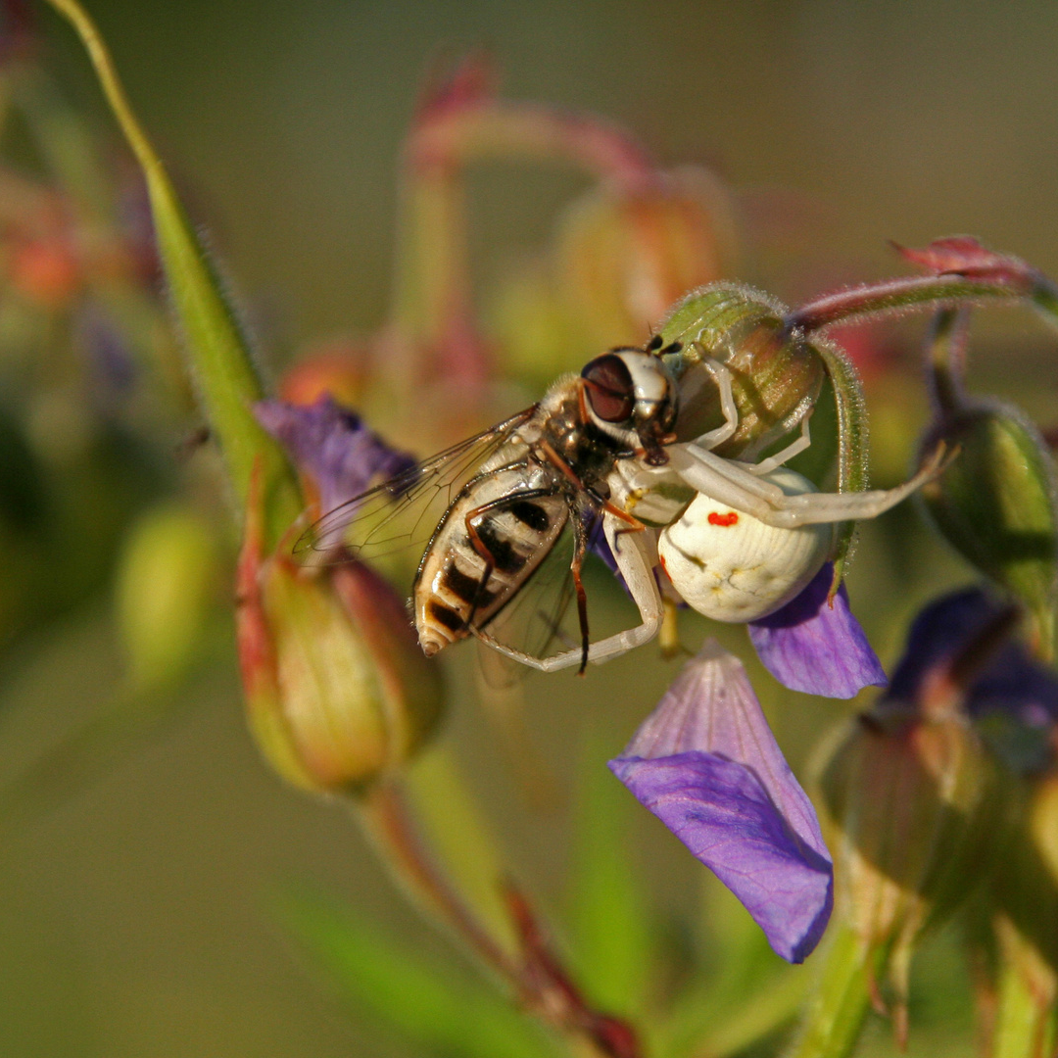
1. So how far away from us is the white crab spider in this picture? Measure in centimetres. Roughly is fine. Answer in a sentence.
The white crab spider sits about 8 cm away.
